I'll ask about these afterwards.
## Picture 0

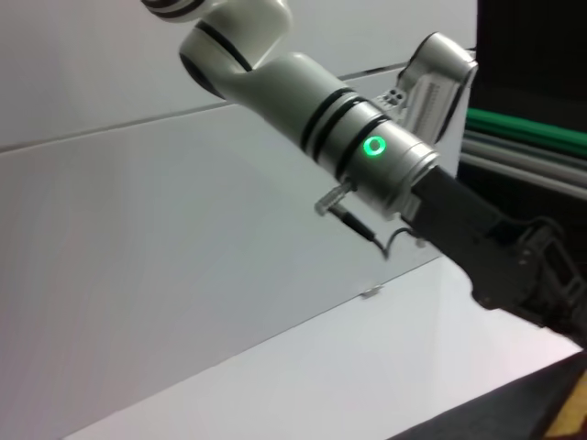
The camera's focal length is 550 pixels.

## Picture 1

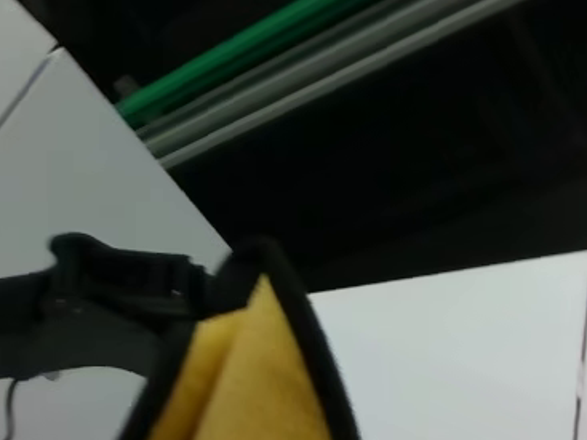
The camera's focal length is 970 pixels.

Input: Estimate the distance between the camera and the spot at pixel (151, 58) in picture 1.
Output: 2260 mm
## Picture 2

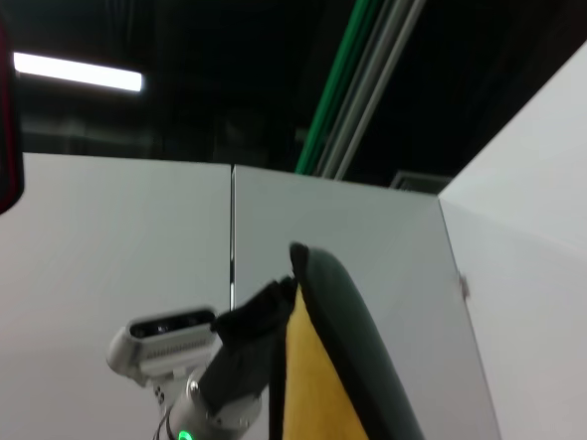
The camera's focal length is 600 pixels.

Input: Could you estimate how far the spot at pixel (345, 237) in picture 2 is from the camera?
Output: 937 mm
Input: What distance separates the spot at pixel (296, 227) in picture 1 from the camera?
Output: 2421 mm
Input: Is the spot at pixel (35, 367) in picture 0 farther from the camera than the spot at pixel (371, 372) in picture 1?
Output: No
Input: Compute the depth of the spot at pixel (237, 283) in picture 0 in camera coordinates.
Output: 732 mm
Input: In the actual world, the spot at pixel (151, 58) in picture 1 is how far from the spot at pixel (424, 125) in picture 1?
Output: 647 mm
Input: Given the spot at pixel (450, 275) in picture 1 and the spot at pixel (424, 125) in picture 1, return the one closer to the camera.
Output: The spot at pixel (450, 275) in picture 1
